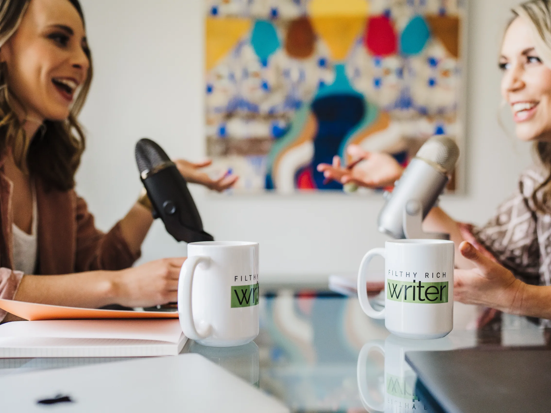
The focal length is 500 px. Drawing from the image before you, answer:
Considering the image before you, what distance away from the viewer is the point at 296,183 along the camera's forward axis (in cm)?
260

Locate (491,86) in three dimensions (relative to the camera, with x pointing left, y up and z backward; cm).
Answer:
(-112, 62, -259)

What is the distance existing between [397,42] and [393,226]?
185cm

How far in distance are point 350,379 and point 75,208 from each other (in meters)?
1.10

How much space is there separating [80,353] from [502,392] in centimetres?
47

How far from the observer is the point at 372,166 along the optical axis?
56.2 inches

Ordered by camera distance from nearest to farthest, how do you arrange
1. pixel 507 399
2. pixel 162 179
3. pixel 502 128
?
pixel 507 399 → pixel 162 179 → pixel 502 128

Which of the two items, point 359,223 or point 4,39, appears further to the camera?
point 359,223

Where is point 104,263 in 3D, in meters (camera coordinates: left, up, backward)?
(0.46, -0.16, -1.37)

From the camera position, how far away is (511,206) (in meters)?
1.44

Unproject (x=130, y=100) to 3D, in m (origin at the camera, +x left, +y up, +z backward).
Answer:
(0.76, 0.55, -2.63)

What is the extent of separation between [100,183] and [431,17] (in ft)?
6.25

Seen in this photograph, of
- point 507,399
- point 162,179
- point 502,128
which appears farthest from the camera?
point 502,128

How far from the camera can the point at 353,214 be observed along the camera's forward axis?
2.63 metres

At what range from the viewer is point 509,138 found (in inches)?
103

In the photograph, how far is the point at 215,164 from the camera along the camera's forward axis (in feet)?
8.60

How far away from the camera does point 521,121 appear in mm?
1413

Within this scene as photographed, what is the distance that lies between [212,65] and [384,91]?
35.0 inches

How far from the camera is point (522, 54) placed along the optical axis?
1.38 m

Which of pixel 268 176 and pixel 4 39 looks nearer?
pixel 4 39

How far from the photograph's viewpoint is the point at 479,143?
8.58 ft

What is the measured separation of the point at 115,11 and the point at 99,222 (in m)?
1.10

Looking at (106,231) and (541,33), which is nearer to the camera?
(541,33)
